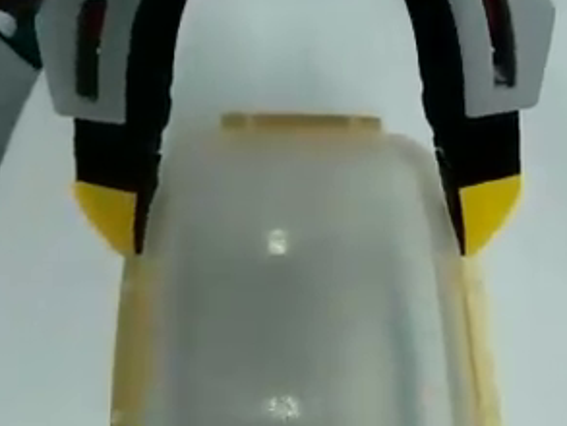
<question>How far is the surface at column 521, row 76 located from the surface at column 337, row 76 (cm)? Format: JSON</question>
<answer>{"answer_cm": 21.1}</answer>
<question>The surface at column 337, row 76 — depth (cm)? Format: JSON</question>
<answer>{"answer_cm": 28.3}</answer>
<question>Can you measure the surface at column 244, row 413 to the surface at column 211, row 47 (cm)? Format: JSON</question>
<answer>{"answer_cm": 26.1}</answer>
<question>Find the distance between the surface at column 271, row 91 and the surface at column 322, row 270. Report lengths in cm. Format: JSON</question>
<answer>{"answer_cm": 14.6}</answer>
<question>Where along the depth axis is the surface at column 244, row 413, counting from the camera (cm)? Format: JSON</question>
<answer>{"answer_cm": 14.4}</answer>
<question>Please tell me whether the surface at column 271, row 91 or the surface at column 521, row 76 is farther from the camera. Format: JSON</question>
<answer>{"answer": "surface at column 271, row 91"}</answer>
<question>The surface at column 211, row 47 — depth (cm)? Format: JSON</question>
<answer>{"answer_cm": 29.9}</answer>
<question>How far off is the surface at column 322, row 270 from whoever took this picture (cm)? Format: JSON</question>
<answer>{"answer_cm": 17.5}</answer>
